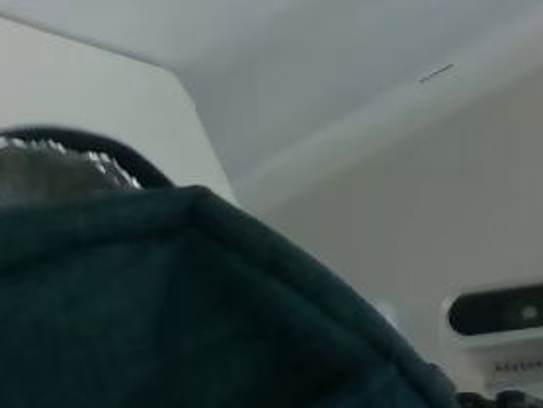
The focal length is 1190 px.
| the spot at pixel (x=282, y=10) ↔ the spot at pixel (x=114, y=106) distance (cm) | 16.6 |
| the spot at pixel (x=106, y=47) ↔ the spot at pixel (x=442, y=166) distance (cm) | 72.9 |
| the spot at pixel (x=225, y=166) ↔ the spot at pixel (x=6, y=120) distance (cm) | 63.8 |
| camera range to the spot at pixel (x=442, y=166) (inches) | 56.9 |
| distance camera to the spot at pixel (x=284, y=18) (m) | 0.878 |
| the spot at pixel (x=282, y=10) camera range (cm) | 86.1 |
